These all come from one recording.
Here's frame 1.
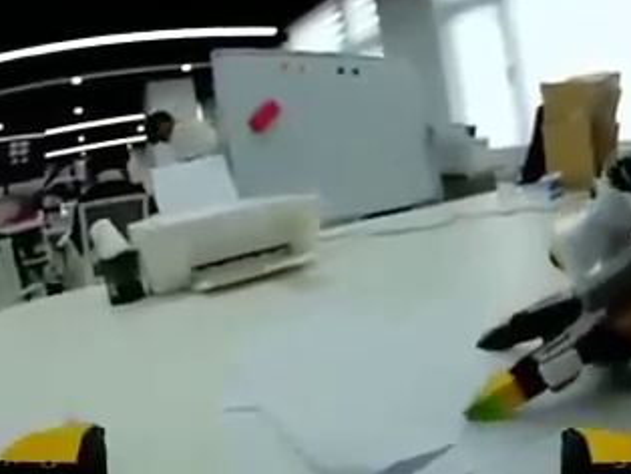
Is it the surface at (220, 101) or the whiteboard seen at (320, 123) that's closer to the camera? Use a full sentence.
Looking at the surface at (220, 101) and the whiteboard seen at (320, 123), what sits nearer the lens is the surface at (220, 101).
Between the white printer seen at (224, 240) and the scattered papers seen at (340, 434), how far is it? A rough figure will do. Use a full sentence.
The actual distance between the scattered papers seen at (340, 434) and the white printer seen at (224, 240) is close to 0.6 m.
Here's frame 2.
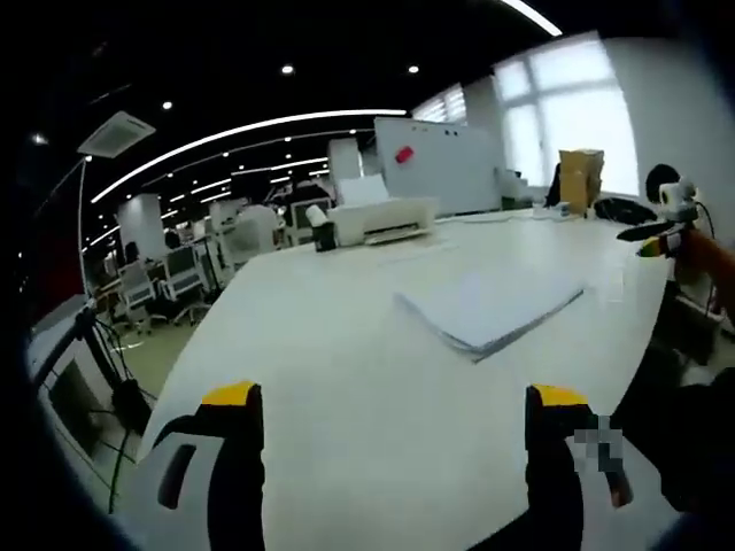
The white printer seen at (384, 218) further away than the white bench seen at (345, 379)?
Yes.
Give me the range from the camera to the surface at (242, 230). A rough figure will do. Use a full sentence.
The surface at (242, 230) sits 2.1 m from the camera.
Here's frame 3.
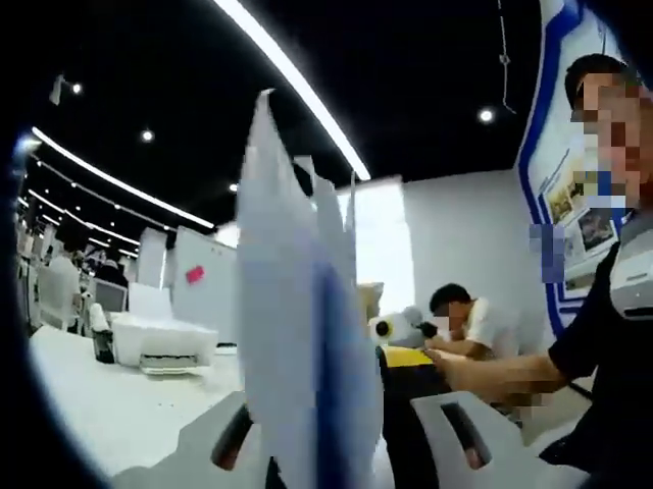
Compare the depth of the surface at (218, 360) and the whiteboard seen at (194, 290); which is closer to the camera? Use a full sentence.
Between the surface at (218, 360) and the whiteboard seen at (194, 290), the one more in the foreground is the surface at (218, 360).
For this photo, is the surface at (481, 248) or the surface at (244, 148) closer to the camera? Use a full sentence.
Comparing the surface at (481, 248) with the surface at (244, 148), the nearer to the camera is the surface at (481, 248).
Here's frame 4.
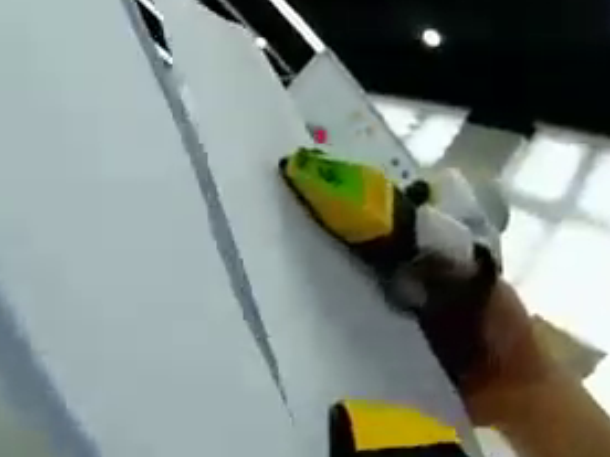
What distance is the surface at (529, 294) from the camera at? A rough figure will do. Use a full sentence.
The surface at (529, 294) lies at roughly 2.6 m from the camera.
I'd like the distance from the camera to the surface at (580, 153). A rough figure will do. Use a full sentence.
The surface at (580, 153) sits 2.8 m from the camera.
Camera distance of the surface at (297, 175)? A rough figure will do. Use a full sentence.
The surface at (297, 175) has a depth from the camera of 0.2 m.
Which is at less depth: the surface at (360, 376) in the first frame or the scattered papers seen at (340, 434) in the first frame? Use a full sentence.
From the camera's viewpoint, the closer of the surface at (360, 376) in the first frame and the scattered papers seen at (340, 434) in the first frame is the scattered papers seen at (340, 434) in the first frame.
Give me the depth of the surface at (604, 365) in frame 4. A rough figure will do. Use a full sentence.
The estimated depth of the surface at (604, 365) in frame 4 from the camera is 2.1 m.
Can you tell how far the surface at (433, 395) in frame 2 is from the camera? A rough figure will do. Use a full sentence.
The surface at (433, 395) in frame 2 appears at a camera distance of 0.2 m.
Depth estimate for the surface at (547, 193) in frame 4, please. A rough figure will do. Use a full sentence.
The camera is separated from the surface at (547, 193) in frame 4 by 2.9 m.
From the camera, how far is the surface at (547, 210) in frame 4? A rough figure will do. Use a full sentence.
Relative to the camera, the surface at (547, 210) in frame 4 sits at a depth of 2.8 m.
